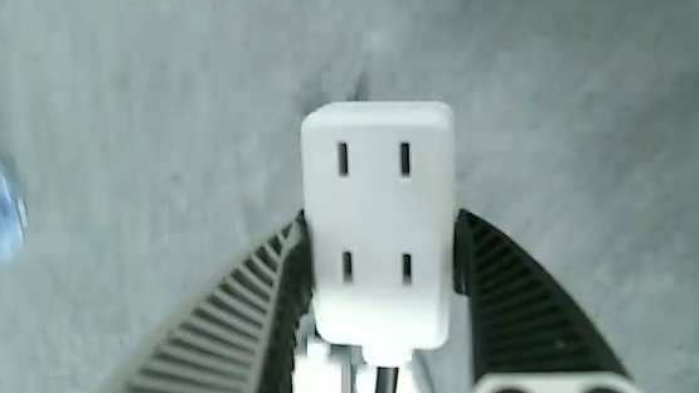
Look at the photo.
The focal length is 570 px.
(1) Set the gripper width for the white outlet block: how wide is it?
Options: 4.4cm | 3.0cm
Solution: 3.0cm
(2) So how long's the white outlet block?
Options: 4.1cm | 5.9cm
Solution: 5.9cm
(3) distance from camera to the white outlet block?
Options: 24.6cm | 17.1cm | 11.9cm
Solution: 11.9cm
